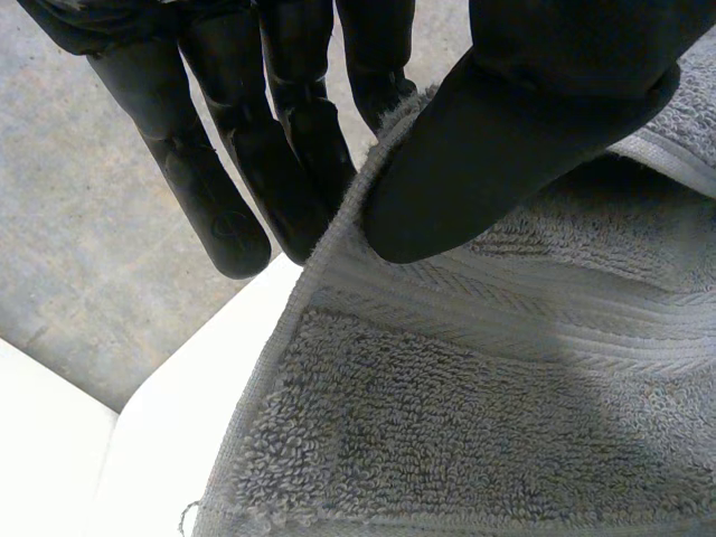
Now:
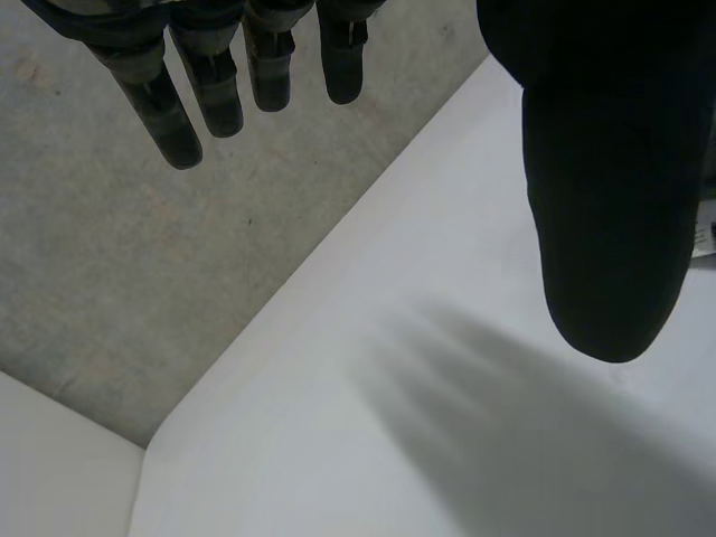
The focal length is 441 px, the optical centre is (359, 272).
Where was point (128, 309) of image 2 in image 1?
[112, 256]
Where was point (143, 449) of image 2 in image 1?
[118, 413]
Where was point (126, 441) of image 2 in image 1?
[99, 402]
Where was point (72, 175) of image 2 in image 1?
[60, 95]
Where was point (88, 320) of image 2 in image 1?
[67, 264]
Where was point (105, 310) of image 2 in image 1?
[87, 255]
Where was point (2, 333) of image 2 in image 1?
out of view
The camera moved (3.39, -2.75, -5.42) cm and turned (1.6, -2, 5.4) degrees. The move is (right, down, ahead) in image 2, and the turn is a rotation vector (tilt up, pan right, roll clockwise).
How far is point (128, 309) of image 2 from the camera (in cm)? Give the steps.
Match in image 1: (112, 256)
Lens distortion: small
With the camera's turn undone = (112, 256) rotated by (-1.6, 2, -5.4) degrees = (132, 291)
Shift in y = 291 - 309 = -18 px
Pixels from centre = 291 - 272 = 19 px
Depth = (focal length · move down - pixels from centre · move ahead) / shift = (441 · (-2.75) - 19 · (-5.42)) / (-18) = (-1212.75 - (-102.98)) / (-18) = -1109.77 / (-18) = 61.7 cm
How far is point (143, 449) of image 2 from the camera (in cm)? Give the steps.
Match in image 1: (118, 413)
Lens distortion: small
With the camera's turn undone = (118, 413) rotated by (-1.6, 2, -5.4) degrees = (150, 445)
Shift in x = 150 - 143 = 7 px, too small to triangulate
Depth ≈ 64.7 cm
